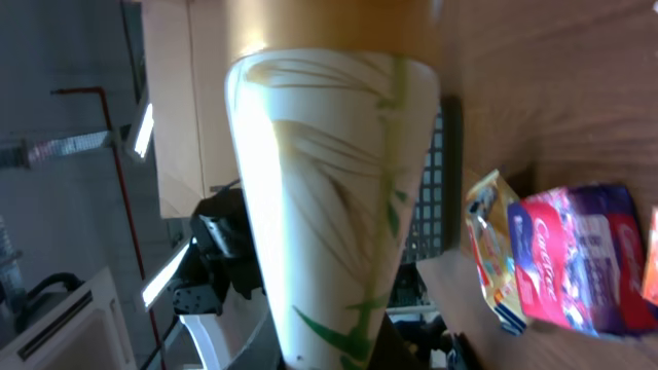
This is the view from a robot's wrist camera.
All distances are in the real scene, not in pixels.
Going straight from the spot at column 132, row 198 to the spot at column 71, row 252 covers 85cm.
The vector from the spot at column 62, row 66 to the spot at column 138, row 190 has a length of 140cm.
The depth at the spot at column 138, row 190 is 351cm.
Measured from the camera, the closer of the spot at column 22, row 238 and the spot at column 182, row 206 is the spot at column 182, row 206.
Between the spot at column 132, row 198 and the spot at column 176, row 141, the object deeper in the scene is the spot at column 132, row 198.
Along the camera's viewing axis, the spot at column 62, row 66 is 326cm out.
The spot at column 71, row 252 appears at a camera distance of 350cm.
